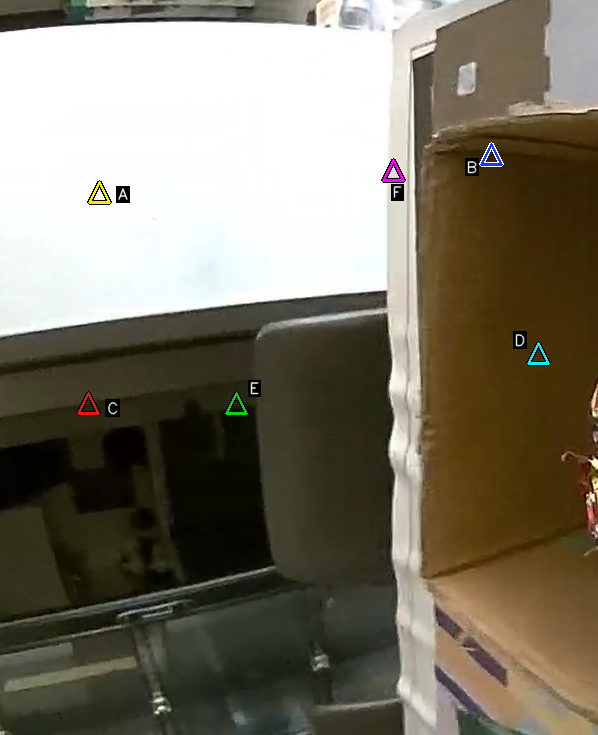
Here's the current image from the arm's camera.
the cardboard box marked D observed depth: 0.33 metres
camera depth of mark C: 1.58 metres
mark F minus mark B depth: 0.35 metres
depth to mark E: 1.76 metres
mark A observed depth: 1.26 metres
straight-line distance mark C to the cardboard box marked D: 1.41 metres
